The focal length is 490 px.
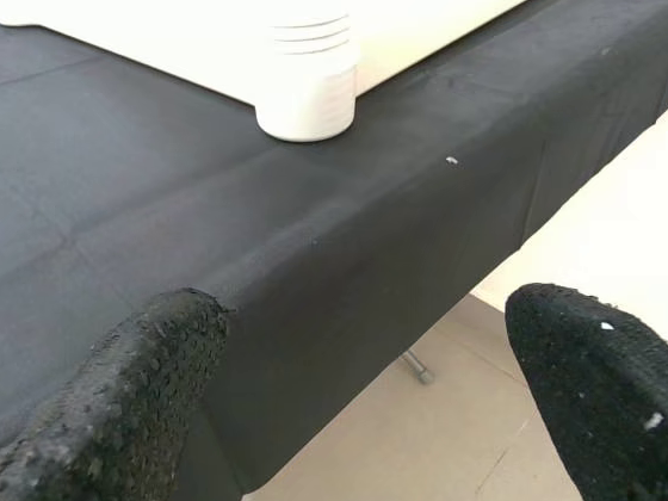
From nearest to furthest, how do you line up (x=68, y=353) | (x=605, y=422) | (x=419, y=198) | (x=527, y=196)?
(x=605, y=422) → (x=68, y=353) → (x=419, y=198) → (x=527, y=196)

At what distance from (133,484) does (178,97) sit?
11.25 inches

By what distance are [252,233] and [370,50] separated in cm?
13.1

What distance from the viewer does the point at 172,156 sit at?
251mm

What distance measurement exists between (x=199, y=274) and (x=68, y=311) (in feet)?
0.16

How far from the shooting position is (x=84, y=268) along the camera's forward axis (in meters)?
0.19

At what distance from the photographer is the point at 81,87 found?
32.8cm

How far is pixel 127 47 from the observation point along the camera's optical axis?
35.0 cm

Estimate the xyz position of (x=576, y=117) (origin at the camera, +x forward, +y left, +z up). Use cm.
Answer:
(30.5, -15.0, 8.2)

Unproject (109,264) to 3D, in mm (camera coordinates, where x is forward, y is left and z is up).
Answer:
(190, 89, -6)

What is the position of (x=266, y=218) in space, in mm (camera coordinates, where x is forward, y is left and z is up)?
(208, 29, 13)

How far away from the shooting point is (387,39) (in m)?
0.28

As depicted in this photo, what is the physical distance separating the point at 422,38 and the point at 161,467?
0.965ft

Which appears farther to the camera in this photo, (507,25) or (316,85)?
(507,25)

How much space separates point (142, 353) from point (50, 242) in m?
0.16

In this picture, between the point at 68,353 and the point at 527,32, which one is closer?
the point at 68,353

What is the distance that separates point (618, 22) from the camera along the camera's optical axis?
1.190 feet

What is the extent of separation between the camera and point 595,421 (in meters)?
0.07

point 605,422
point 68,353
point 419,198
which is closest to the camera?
point 605,422

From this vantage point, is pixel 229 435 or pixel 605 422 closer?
pixel 605 422

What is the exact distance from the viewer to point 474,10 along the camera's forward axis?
0.33 metres

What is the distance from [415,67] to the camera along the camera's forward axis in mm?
319
